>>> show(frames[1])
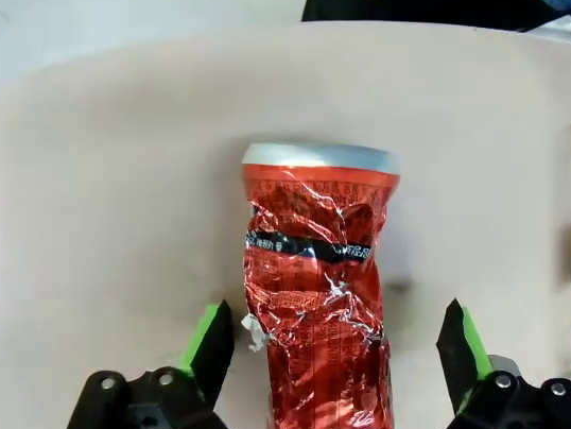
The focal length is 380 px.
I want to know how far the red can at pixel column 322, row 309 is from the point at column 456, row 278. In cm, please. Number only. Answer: 8.1
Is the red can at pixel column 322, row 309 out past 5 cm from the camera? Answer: Yep
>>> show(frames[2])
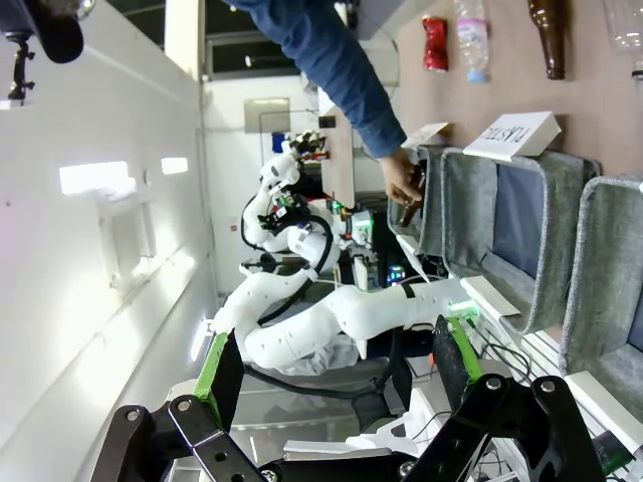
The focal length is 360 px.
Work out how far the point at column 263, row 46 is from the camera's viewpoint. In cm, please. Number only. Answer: 544.5
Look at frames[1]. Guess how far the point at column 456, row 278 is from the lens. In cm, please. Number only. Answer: 16.2
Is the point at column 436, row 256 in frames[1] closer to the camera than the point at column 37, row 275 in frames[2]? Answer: Yep
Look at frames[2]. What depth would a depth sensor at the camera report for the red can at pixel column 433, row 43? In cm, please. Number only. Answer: 68.2
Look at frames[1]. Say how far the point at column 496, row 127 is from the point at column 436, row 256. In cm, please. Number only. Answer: 6.5
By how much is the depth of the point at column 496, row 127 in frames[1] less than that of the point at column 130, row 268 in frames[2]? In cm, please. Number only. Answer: 262.3
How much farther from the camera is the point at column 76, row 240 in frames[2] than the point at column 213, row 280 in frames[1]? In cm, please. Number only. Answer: 185.8
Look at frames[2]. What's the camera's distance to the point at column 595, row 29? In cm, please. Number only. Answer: 29.2
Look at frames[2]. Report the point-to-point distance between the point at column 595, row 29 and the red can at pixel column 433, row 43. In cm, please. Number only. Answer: 43.8
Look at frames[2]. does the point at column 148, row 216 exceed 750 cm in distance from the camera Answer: Nope
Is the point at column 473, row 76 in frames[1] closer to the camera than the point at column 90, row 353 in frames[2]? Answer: Yep
